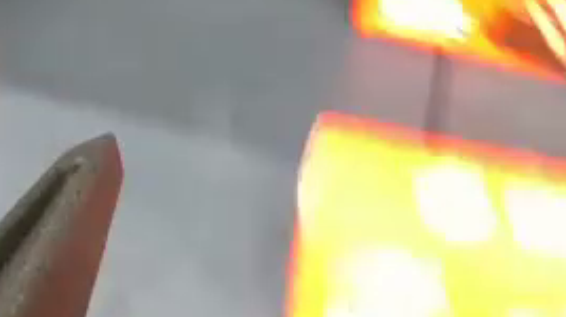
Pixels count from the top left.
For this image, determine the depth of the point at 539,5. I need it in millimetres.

420 mm.

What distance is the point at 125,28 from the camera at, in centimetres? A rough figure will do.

44 cm.

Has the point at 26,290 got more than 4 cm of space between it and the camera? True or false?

True.

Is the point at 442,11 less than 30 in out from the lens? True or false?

True.

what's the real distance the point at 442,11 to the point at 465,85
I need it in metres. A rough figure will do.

0.05 m.

